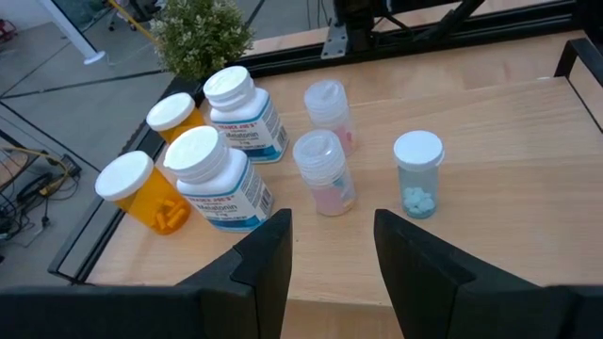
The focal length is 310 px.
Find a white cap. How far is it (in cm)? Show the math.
Location: (122, 178)
Opposite edges: (102, 197), (145, 154)
Size in the image = sqrt((145 - 102)^2 + (197 - 154)^2) = 61 px
Real size: about 4.2 cm
Depth = focal length * real size / size in the image = 310 * 4.2 / 61 = 21.3 cm
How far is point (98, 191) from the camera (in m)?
0.22
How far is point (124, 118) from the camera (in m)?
2.62
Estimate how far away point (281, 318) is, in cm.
8.6
